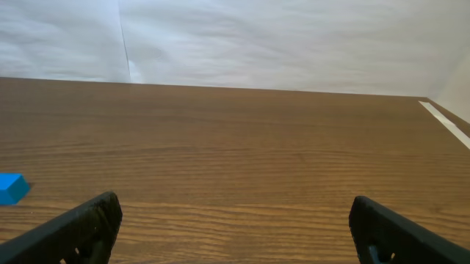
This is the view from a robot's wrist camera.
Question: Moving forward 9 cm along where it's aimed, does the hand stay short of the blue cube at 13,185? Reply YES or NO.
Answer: YES

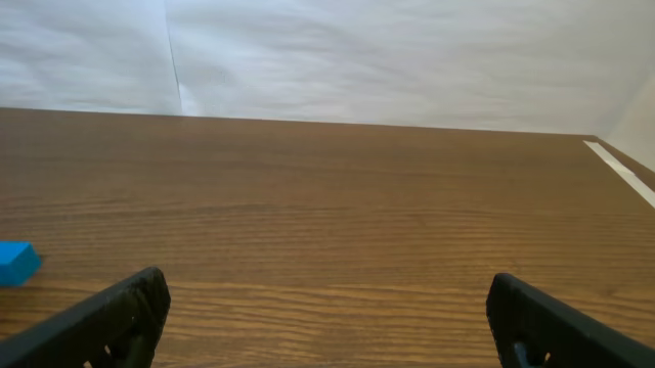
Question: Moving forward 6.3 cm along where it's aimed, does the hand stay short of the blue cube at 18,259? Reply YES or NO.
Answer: YES

